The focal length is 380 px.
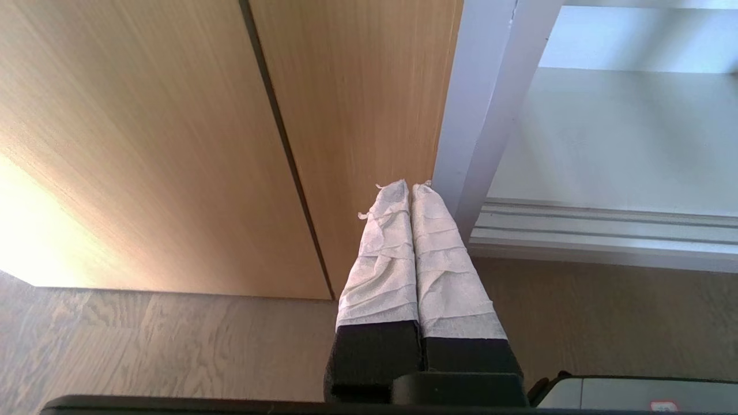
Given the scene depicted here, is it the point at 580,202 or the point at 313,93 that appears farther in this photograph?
the point at 580,202

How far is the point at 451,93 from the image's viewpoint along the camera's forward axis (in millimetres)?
446

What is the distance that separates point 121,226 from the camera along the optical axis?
56.4 cm

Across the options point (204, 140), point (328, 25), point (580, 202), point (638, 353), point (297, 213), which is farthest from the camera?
point (580, 202)

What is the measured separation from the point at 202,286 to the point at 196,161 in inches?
16.51

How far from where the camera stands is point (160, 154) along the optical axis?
16.26 inches

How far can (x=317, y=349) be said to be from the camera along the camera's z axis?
0.74 meters

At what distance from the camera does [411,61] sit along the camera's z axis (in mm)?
298

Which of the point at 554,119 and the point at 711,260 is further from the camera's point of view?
the point at 554,119

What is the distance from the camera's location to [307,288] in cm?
72.4

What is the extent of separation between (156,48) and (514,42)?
1.140 ft

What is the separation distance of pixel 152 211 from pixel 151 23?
30.5 centimetres

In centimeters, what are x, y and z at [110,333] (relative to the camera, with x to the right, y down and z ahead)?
(-53.8, 25.0, 77.1)

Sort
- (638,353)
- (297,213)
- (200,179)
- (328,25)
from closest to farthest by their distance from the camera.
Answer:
(328,25), (200,179), (297,213), (638,353)

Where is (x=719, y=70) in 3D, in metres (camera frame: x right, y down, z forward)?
(0.974, -0.397, 1.043)

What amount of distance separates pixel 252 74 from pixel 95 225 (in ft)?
1.40

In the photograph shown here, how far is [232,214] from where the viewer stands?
0.51m

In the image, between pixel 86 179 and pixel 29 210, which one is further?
pixel 29 210

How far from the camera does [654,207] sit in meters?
0.82

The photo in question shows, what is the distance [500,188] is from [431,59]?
2.039 feet

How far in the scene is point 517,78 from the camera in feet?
1.46

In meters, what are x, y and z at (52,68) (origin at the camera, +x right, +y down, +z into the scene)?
(-0.277, -0.126, 0.325)

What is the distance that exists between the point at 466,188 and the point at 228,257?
41.4cm
